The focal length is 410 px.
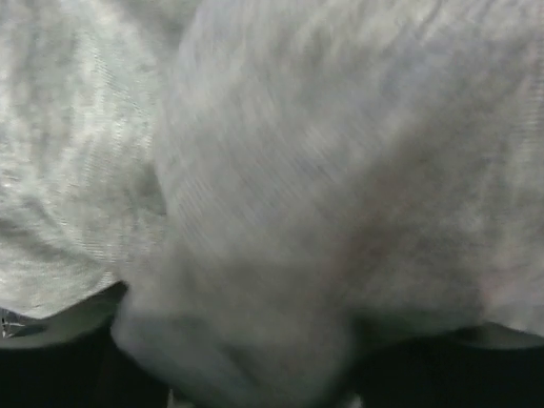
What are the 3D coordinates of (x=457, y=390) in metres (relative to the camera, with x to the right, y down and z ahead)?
(0.024, 0.024, 0.054)

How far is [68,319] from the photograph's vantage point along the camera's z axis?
0.264ft

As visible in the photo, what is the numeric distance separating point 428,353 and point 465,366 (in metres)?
0.01

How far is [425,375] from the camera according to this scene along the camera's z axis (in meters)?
0.06

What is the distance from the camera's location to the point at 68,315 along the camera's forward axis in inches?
3.24

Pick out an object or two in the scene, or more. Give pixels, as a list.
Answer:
- grey t-shirt [274, 149]

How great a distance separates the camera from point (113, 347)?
72mm

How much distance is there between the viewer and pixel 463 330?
0.07 meters

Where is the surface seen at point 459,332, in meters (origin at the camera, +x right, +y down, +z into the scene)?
(0.031, 0.022, 0.069)

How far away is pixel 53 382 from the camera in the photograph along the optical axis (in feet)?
0.17

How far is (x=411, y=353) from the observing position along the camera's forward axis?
7.1cm

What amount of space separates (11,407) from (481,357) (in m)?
0.06

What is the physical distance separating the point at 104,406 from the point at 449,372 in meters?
0.06

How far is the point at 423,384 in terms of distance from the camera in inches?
2.55
